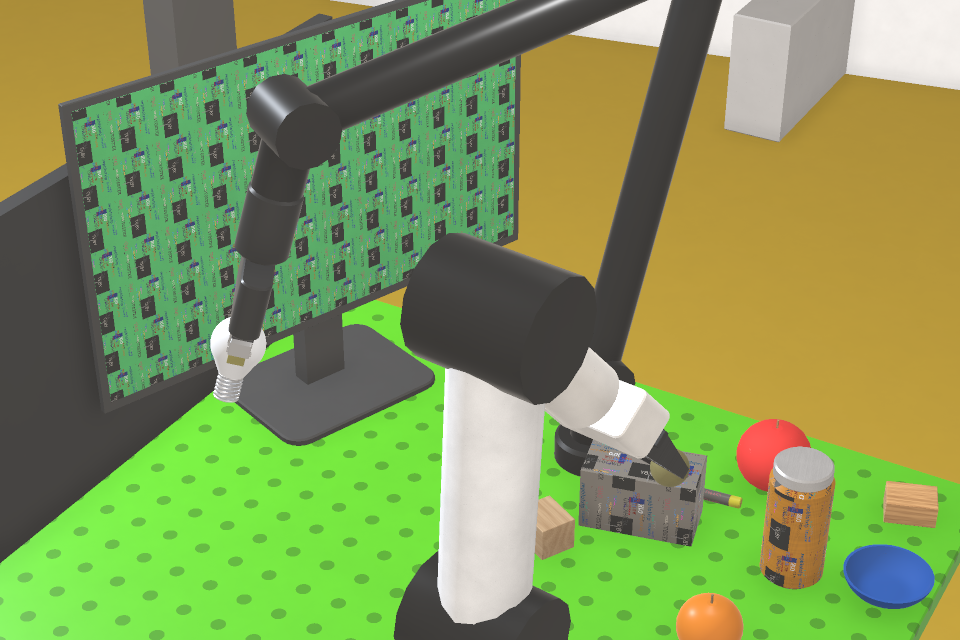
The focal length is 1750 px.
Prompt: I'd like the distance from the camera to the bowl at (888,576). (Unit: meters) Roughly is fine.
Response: 1.8 m.

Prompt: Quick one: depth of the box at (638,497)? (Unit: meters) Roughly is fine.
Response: 1.9 m.

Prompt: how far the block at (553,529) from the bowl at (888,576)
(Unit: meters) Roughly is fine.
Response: 0.4 m.

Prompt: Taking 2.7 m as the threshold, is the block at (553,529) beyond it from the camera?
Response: No.

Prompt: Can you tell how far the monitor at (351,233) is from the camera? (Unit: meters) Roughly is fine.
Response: 2.0 m.

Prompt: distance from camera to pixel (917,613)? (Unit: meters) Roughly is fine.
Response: 1.8 m.

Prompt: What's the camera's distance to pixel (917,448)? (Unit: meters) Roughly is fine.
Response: 3.3 m.

